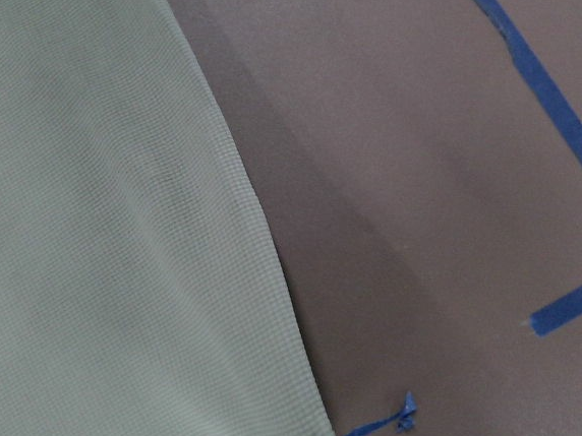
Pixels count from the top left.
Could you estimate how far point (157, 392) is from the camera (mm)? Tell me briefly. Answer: I'd estimate 207 mm.
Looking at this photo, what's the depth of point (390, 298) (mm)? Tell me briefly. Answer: Estimated at 208 mm.
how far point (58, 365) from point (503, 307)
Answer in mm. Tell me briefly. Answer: Estimated: 201 mm.
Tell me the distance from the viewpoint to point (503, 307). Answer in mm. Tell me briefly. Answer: 202 mm, roughly.
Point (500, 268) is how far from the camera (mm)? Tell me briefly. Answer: 203 mm from the camera.
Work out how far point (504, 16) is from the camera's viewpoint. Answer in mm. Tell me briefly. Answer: It's about 212 mm away.
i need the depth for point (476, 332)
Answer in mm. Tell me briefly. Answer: Around 202 mm.
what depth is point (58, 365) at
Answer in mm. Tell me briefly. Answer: Depth: 216 mm.
